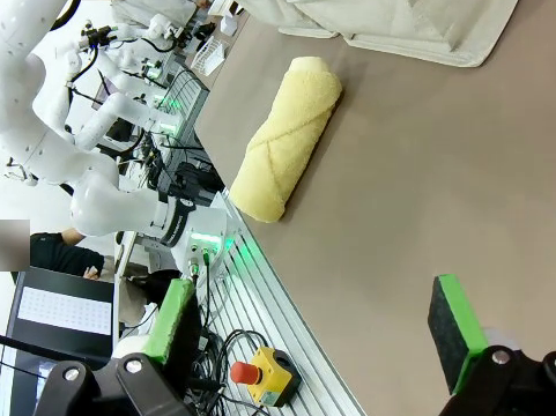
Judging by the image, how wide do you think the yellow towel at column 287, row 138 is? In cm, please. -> 7.6 cm
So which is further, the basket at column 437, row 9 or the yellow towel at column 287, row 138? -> the yellow towel
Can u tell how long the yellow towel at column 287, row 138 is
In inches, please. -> 8.7 in
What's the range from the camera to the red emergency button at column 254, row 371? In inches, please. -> 24.5 in
